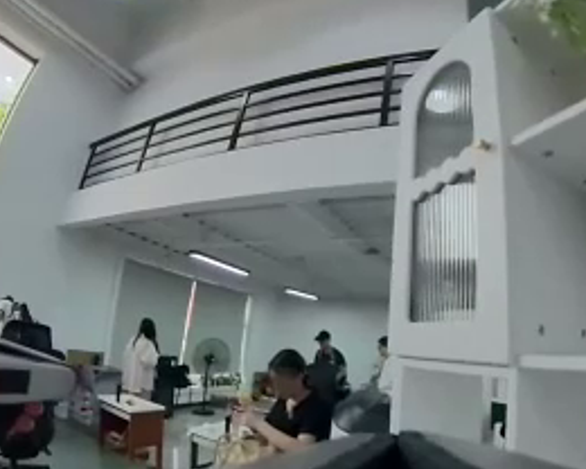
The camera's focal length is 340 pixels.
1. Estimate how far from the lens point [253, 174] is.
2.906 meters
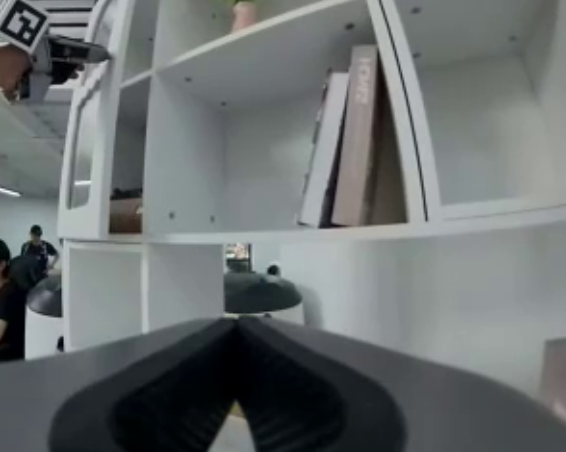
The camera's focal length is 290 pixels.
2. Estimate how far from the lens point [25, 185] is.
3.946 meters
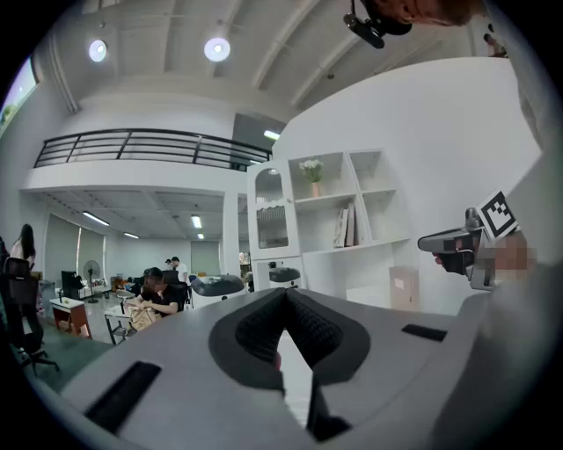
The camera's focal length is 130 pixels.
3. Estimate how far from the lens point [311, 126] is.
1.609 meters
